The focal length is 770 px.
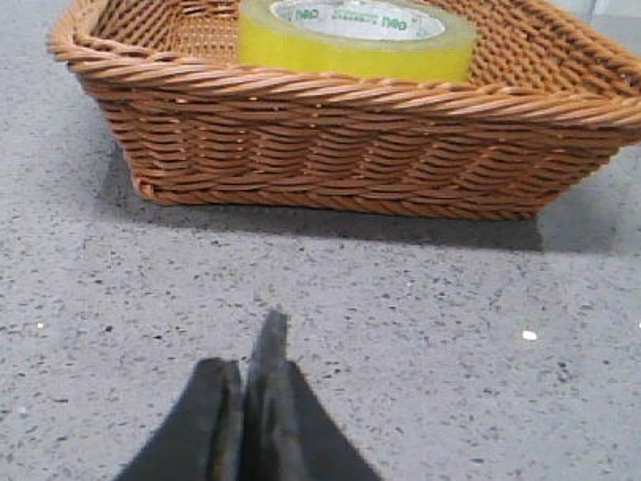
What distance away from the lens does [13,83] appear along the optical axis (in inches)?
16.46

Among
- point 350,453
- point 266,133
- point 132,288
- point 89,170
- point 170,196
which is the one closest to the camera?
point 350,453

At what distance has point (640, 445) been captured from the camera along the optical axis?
0.23 metres

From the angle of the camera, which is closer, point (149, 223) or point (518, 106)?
point (518, 106)

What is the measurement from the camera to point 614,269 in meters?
0.31

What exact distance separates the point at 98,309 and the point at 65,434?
0.06m

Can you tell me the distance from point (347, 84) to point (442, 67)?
0.08 m

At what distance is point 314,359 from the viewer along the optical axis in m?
0.24

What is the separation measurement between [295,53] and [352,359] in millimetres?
142

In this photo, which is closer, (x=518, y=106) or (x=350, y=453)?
(x=350, y=453)

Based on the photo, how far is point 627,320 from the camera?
28.2 centimetres

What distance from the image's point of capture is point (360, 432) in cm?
21.3

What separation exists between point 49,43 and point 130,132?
41mm

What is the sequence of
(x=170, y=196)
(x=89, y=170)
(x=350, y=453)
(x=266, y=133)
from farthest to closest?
(x=89, y=170)
(x=170, y=196)
(x=266, y=133)
(x=350, y=453)

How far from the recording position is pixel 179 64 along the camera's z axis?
0.852ft

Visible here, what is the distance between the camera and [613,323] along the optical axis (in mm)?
279

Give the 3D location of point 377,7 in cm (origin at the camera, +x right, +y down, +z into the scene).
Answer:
(2.9, -11.9, 39.9)

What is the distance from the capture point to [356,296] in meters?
0.27

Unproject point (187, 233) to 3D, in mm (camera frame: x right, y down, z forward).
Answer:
(-51, -3, 295)

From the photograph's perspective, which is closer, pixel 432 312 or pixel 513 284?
pixel 432 312

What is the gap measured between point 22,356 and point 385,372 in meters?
0.11

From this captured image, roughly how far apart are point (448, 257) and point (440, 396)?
0.09m

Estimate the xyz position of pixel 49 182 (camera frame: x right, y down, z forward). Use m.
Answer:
(-0.114, -0.024, 0.319)
